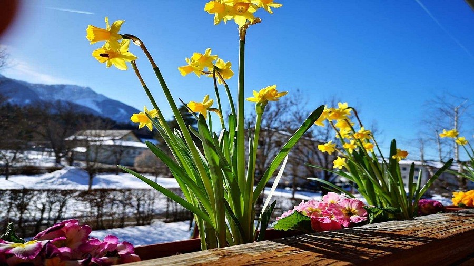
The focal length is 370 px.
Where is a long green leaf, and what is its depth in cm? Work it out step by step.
Position in the image: (171, 195)
Endpoints: (119, 165), (214, 223)
Span in pixels = √((214 - 119)² + (223 - 165)²) = 111 px
Real span ≈ 10.8 cm
Depth = focal length × real span / span in pixels = 370 × 10.8 / 111 = 36.0 cm
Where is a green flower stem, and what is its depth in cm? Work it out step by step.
Position in the image: (242, 148)
Endpoints: (240, 39), (245, 241)
Span in pixels = √((245 - 240)² + (241 - 39)²) = 202 px
Real span ≈ 20.3 cm
Depth = focal length × real span / span in pixels = 370 × 20.3 / 202 = 37.2 cm
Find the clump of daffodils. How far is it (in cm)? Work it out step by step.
Position in the image: (372, 165)
Endpoints: (320, 116), (417, 212)
Span in pixels = √((417 - 320)² + (212 - 116)²) = 136 px
Real span ≈ 18.7 cm
Depth = focal length × real span / span in pixels = 370 × 18.7 / 136 = 50.9 cm
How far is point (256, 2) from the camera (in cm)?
37.2
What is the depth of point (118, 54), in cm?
35.3
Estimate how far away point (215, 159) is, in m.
0.36
